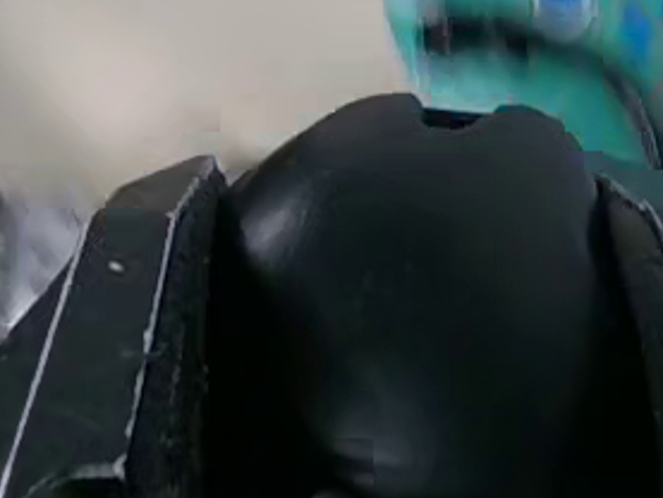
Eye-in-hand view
camera depth of the spot at (x=511, y=41) - 10 in
the spot at (x=84, y=310) depth (from camera) - 3 in
point-to-point distance the spot at (x=329, y=221)–the spot at (x=642, y=243) - 1 in
the spot at (x=489, y=290) distance from viewpoint - 3 in
